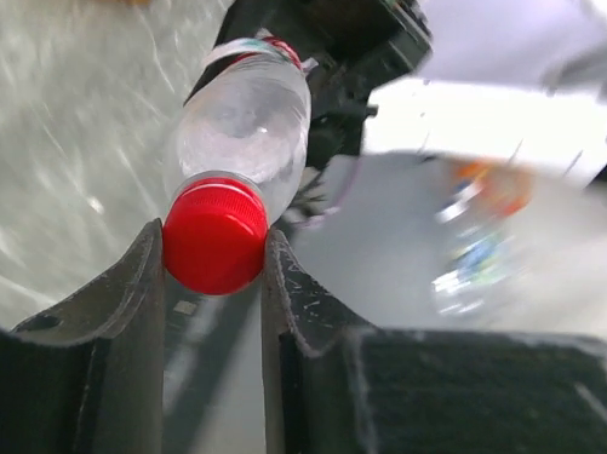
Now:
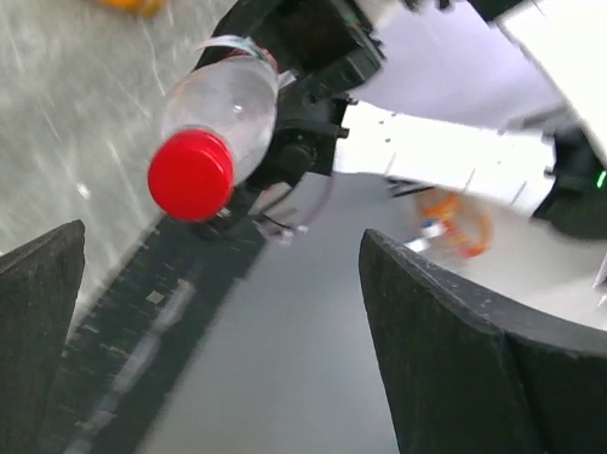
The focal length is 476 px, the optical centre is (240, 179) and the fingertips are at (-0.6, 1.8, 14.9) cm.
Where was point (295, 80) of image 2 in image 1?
[322, 70]
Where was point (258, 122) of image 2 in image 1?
[289, 142]
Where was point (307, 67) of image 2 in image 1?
[336, 54]
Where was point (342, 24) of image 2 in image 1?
[380, 4]
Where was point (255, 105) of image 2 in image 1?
[282, 122]
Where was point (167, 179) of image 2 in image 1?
[185, 250]
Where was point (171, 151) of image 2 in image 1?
[186, 216]
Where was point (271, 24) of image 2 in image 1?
[289, 11]
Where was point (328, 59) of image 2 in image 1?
[365, 46]
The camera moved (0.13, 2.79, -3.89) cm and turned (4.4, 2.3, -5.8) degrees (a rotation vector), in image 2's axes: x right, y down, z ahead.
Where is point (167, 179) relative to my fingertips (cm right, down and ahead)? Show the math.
Same point in image 1: (185, 250)
Lens distortion: small
With the camera's turn undone = (185, 250) rotated by (-4.4, -2.3, 5.8) degrees = (156, 281)
Shift in y = 281 - 179 = 102 px
Pixels from centre = 281 - 179 = 102 px
Depth = (focal length × move down - pixels from centre × move ahead) / shift = (476 × 2.79 - 102 × (-3.89)) / 102 = (1328.04 - (-396.78)) / 102 = 1724.82 / 102 = 16.9 cm
Right of the camera = (x - centre x) × depth / focal length = (167 - 240) × 16.9 / 476 = -2.6 cm
Down from the camera = (y - centre y) × depth / focal length = (179 - 179) × 16.9 / 476 = 0.0 cm
Offset = (right, down, depth) - fingertips = (-2.6, 0.0, 16.9) - (-0.6, 1.8, 14.9) = (-2.0, -1.8, 2.0) cm
Would the fingertips close on that exact spot? no
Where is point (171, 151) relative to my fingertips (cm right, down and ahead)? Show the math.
Same point in image 1: (186, 216)
Lens distortion: small
With the camera's turn undone = (186, 216) rotated by (-4.4, -2.3, 5.8) degrees = (161, 247)
Shift in y = 247 - 151 = 96 px
Pixels from centre = 247 - 179 = 68 px
Depth = (focal length × move down - pixels from centre × move ahead) / shift = (476 × 2.79 - 68 × (-3.89)) / 96 = (1328.04 - (-264.52)) / 96 = 1592.56 / 96 = 16.6 cm
Right of the camera = (x - centre x) × depth / focal length = (171 - 240) × 16.6 / 476 = -2.4 cm
Down from the camera = (y - centre y) × depth / focal length = (151 - 179) × 16.6 / 476 = -1.0 cm
Offset = (right, down, depth) - fingertips = (-2.4, -1.0, 16.6) - (-0.6, 1.8, 14.9) = (-1.8, -2.8, 1.7) cm
Would the fingertips close on that exact spot? no
